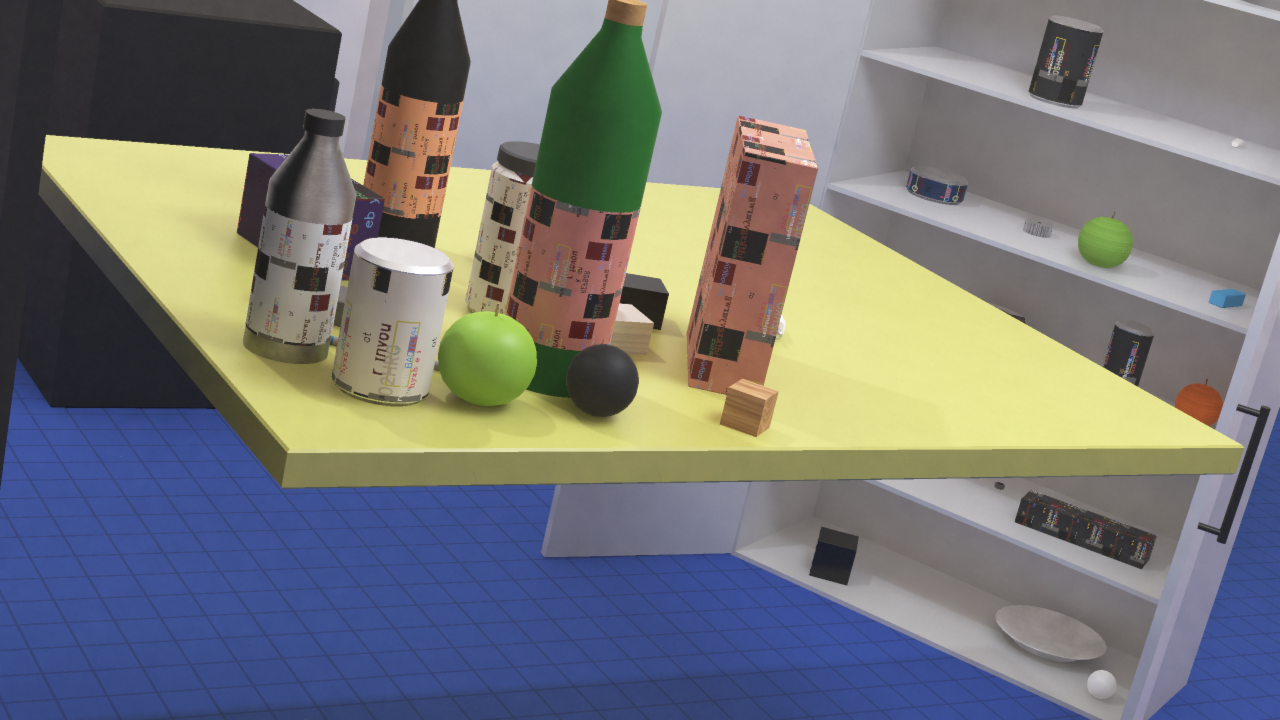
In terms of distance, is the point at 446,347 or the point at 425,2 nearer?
the point at 446,347

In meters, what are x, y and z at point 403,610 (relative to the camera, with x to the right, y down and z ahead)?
(-0.307, 0.325, 2.619)

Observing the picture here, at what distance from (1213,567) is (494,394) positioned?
1.607 meters

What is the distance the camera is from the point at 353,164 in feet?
7.069

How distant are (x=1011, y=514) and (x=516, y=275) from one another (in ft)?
4.757

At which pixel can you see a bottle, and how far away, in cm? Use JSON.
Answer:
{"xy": [586, 197], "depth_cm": 154.6}

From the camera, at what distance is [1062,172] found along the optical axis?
2926mm

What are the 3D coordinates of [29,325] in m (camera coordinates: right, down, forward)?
(-0.936, -0.053, 3.092)

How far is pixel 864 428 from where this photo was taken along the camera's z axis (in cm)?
168.9

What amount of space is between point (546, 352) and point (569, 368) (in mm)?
33

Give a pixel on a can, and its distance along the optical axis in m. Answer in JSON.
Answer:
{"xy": [392, 321], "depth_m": 1.470}

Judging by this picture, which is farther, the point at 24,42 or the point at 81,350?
the point at 81,350

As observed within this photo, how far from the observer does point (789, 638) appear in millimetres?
2795

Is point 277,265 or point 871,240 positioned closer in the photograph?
point 277,265

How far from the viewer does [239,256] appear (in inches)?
69.39

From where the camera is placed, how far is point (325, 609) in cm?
257.4

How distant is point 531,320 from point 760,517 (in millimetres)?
1529

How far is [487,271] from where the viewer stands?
172.9 cm

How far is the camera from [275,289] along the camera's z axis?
1519 mm
